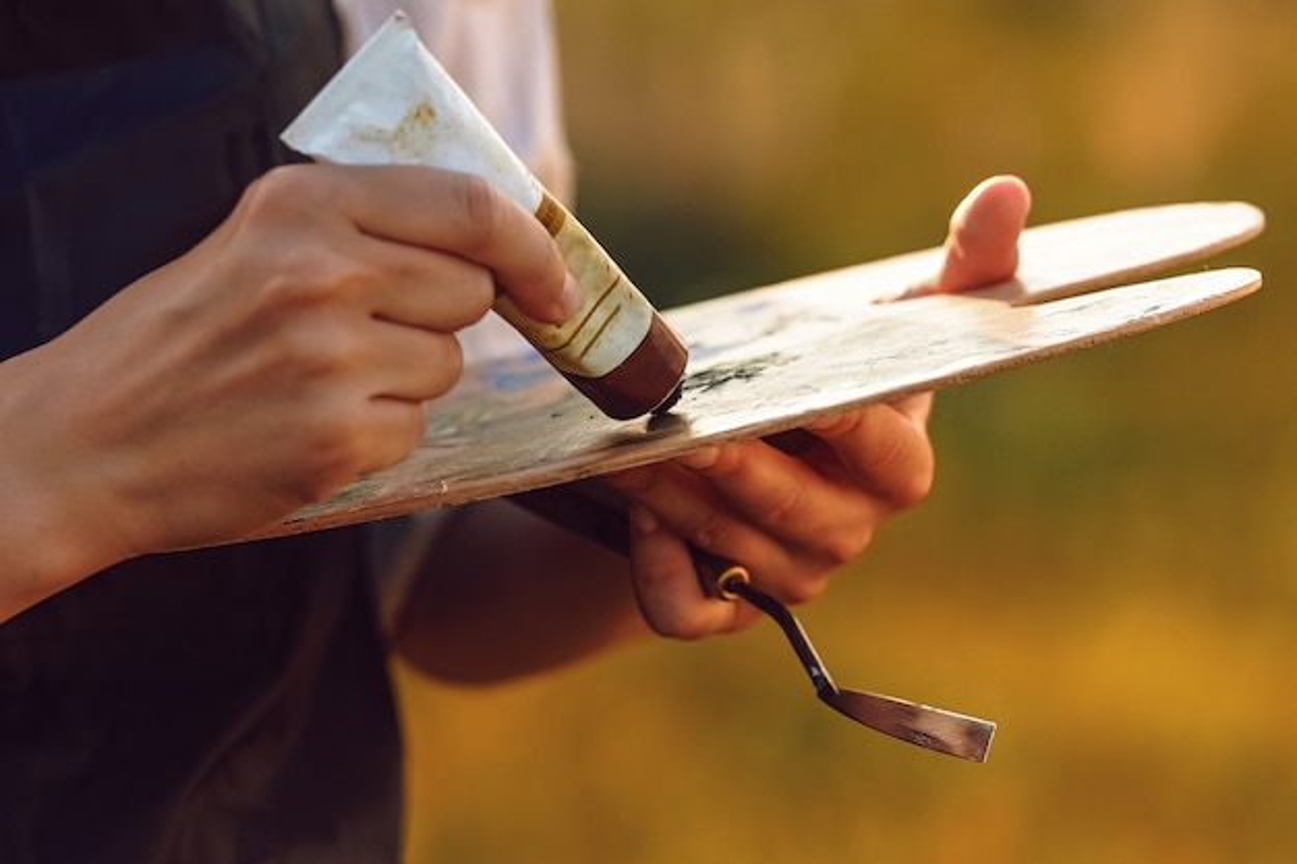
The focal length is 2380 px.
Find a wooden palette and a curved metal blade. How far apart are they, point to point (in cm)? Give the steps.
Wooden palette: at (811, 353), depth ≈ 74.2 cm
Curved metal blade: at (916, 724), depth ≈ 74.0 cm
Gap in the image plane ≈ 12.0 cm
Depth gap = 74.2 - 74.0 = 0.2 cm
Total distance = sqrt(gap in the image plane^2 + depth gap^2) = sqrt(12.0^2 + 0.2^2) = 12.0 cm
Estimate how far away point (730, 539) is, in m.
0.80
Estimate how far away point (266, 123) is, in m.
0.87
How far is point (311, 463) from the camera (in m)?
0.62
